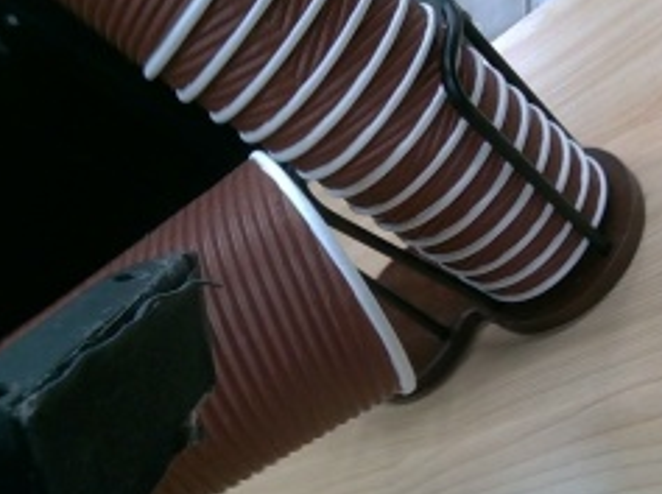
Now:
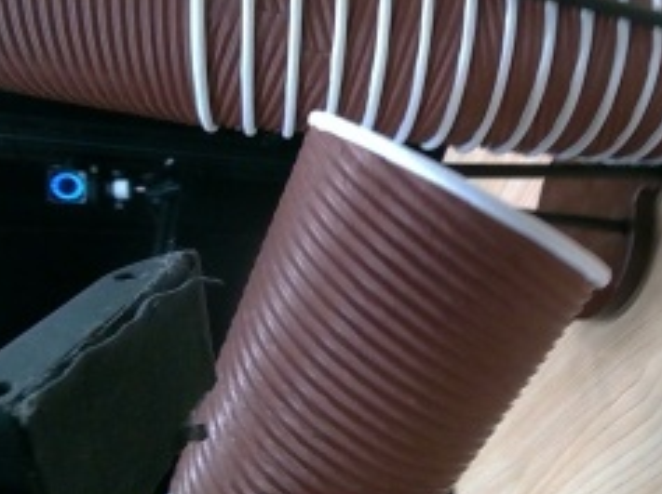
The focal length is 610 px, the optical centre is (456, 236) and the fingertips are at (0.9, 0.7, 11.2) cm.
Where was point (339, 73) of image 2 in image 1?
[298, 104]
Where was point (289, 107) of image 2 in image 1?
[237, 103]
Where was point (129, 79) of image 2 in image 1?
out of view
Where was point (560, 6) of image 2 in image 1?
[492, 150]
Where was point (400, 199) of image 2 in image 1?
[305, 263]
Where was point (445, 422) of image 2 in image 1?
[243, 447]
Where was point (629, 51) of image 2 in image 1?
[524, 209]
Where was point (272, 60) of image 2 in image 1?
[250, 60]
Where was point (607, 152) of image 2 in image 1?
[466, 272]
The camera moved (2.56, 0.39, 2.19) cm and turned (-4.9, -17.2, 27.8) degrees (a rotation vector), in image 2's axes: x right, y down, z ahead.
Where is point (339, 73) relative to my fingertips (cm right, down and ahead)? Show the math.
In image 1: (298, 104)
Lens distortion: small
Corrected for the turn = (298, 104) rotated by (4.9, 17.2, -27.8) degrees = (423, 101)
Disparity in x = 423 − 339 = 84 px
Pixels from centre = 423 − 456 = -33 px
Depth = (focal length × move right − pixels from centre × move ahead) / disparity = (610 × 2.56 − (-33) × 2.19) / 84 = (1561.6 − (-72.27)) / 84 = 1633.87 / 84 = 19.5 cm
Right of the camera = (x − centre x) × depth / focal length = (339 − 456) × 19.5 / 610 = -3.7 cm
Down from the camera = (y − centre y) × depth / focal length = (73 − 236) × 19.5 / 610 = -5.2 cm
Offset = (right, down, depth) − fingertips = (-3.7, -5.2, 19.5) − (0.9, 0.7, 11.2) = (-4.6, -5.9, 8.3) cm
If I closed now, would that point be between the fingertips? no
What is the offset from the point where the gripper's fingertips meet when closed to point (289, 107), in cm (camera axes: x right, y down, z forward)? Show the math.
In image 1: (237, 103)
Lens distortion: small
Corrected for the turn = (237, 103) rotated by (4.9, 17.2, -27.8) degrees = (375, 130)
Disparity in x = 375 − 289 = 86 px
Pixels from centre = 375 − 456 = -81 px
Depth = (focal length × move right − pixels from centre × move ahead) / disparity = (610 × 2.56 − (-81) × 2.19) / 86 = (1561.6 − (-177.39)) / 86 = 1738.99 / 86 = 20.2 cm
Right of the camera = (x − centre x) × depth / focal length = (289 − 456) × 20.2 / 610 = -5.5 cm
Down from the camera = (y − centre y) × depth / focal length = (107 − 236) × 20.2 / 610 = -4.3 cm
Offset = (right, down, depth) − fingertips = (-5.5, -4.3, 20.2) − (0.9, 0.7, 11.2) = (-6.4, -5.0, 9.0) cm
If I closed now, would that point be between the fingertips? no
